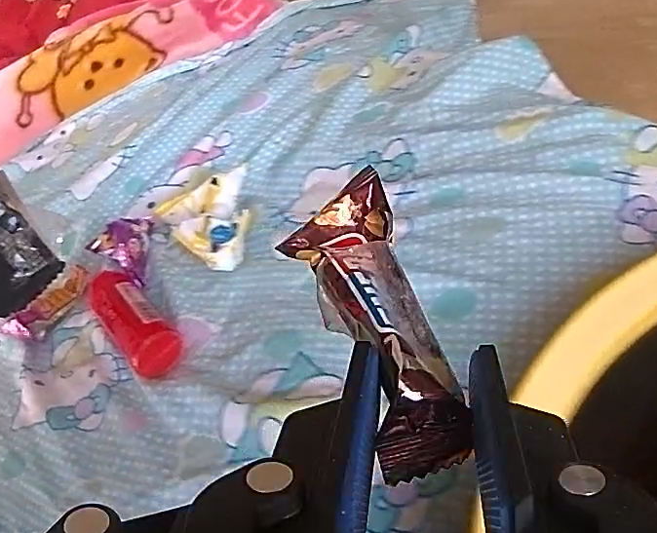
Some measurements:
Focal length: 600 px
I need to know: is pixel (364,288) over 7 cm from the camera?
Yes

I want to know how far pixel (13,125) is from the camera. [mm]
About 665 mm

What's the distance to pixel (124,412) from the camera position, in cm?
About 31.7 cm

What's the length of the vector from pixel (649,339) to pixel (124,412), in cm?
About 27.1 cm

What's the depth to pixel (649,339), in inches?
About 8.9 in

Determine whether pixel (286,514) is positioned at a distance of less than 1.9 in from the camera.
No

